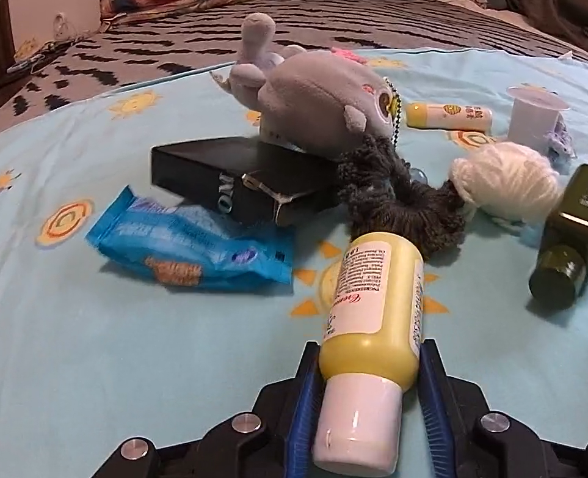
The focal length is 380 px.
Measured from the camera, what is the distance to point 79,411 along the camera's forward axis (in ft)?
0.382

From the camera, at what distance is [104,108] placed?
380 millimetres

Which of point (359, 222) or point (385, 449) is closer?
point (385, 449)

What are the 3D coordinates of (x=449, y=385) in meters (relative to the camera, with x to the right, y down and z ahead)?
(0.038, 0.037, 0.083)

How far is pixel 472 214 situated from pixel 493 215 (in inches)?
0.47

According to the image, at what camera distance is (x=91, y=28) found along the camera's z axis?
1.364 meters

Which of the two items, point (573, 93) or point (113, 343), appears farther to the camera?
point (573, 93)

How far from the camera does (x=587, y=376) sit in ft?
0.332

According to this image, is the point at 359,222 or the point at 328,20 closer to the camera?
the point at 359,222

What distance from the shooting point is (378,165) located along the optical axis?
16.9cm

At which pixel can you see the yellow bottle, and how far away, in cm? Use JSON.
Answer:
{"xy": [372, 294], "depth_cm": 10.9}

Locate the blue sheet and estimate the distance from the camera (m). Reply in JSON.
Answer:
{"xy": [66, 354], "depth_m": 0.136}

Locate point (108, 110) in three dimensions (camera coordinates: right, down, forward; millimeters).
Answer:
(-215, -142, 371)

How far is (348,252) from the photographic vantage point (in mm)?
133

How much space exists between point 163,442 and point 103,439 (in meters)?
0.025

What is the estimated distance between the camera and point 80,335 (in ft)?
0.471

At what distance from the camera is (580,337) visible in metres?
0.114

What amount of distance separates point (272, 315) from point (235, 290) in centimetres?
2.1

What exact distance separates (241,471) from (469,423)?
0.163ft
